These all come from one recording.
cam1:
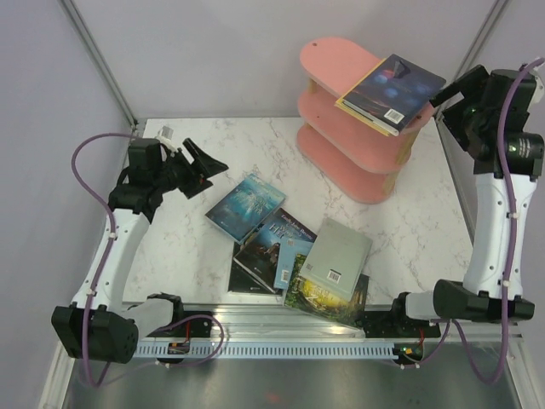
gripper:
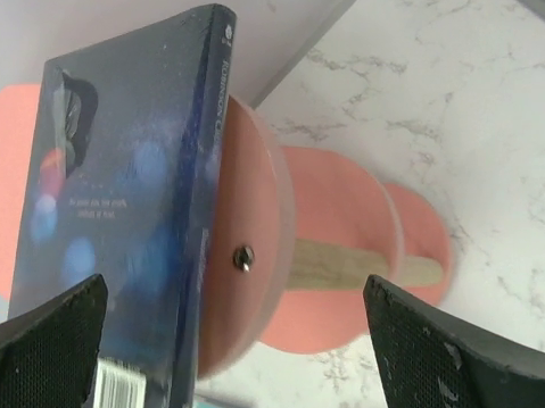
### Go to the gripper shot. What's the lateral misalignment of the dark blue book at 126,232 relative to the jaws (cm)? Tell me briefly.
My estimate is 5.2 centimetres left.

